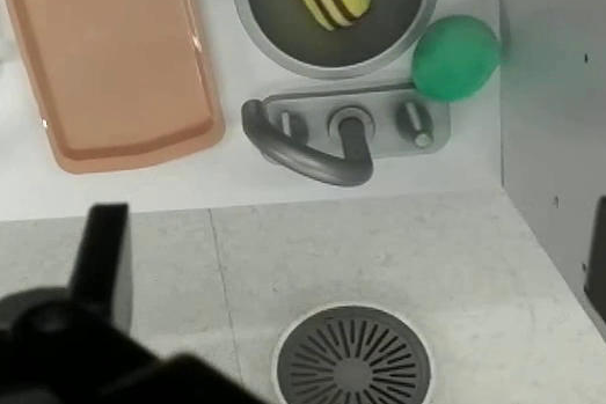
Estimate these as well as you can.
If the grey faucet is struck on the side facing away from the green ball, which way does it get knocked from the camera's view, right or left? Right
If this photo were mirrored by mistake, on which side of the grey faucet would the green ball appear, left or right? Left
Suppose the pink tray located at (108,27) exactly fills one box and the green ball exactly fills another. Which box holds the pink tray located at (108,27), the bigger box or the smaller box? The bigger box
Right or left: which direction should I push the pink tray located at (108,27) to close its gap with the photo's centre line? Right
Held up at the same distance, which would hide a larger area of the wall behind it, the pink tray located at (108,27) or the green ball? The pink tray
